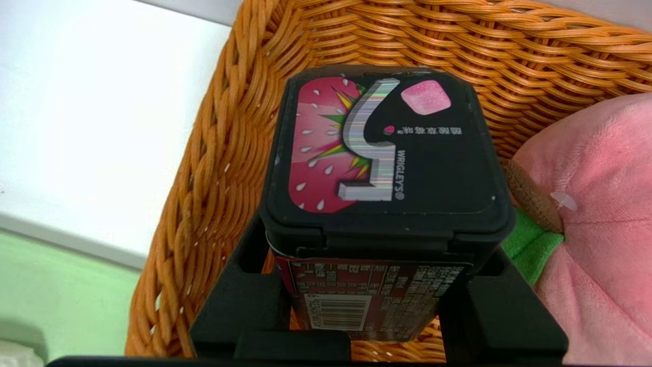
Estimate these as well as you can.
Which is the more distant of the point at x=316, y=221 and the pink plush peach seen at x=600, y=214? Ranking the point at x=316, y=221 and the pink plush peach seen at x=600, y=214 by depth, the farther comes out as the pink plush peach seen at x=600, y=214.
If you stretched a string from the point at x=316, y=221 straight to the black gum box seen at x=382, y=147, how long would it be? The real-world distance between the point at x=316, y=221 and the black gum box seen at x=382, y=147 is approximately 2.4 cm.
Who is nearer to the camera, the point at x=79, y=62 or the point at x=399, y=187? In the comparison between the point at x=79, y=62 and the point at x=399, y=187, the closer to the camera is the point at x=399, y=187.
